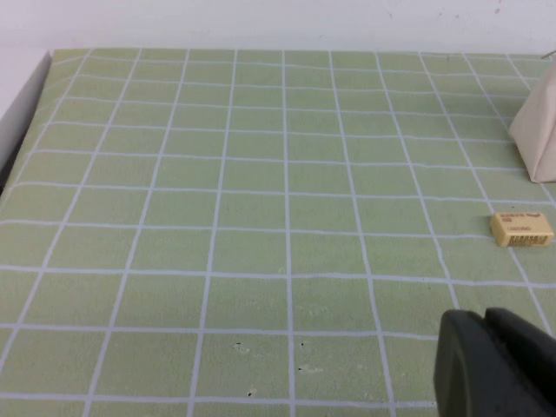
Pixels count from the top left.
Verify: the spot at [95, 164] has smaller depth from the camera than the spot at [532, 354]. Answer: nope
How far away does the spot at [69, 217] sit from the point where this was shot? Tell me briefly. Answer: 36.3 cm from the camera.
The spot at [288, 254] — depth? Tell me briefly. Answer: About 34.3 cm.
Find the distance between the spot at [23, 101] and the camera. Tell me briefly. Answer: Looks like 49.3 cm.
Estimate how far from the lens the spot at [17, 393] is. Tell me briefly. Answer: Approximately 26.4 cm.
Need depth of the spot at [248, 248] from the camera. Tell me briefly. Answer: Somewhere near 34.7 cm.
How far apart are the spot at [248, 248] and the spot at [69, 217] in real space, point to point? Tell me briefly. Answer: I'd say 12.6 cm.
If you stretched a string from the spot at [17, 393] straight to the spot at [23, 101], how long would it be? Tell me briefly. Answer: 31.9 cm or so.
